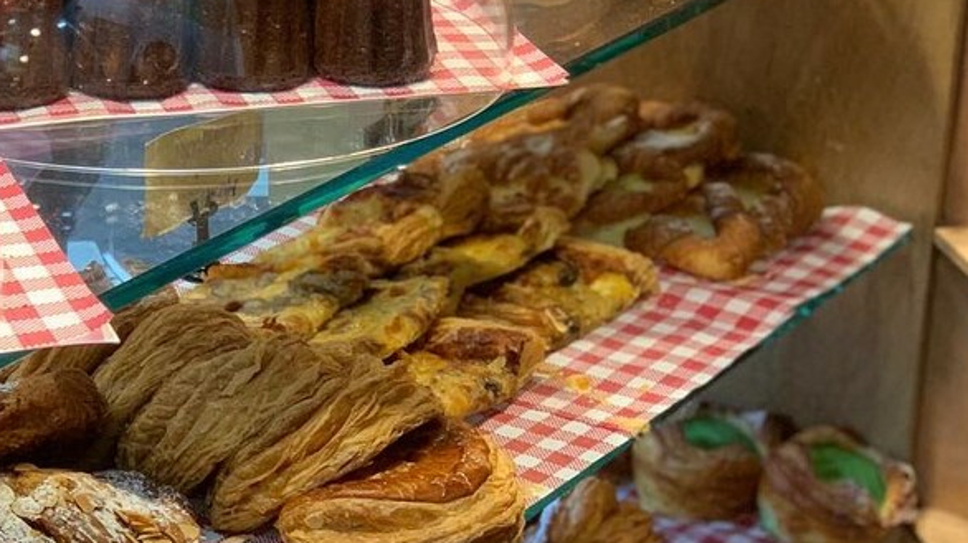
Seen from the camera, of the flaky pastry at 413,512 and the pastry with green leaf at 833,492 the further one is the pastry with green leaf.
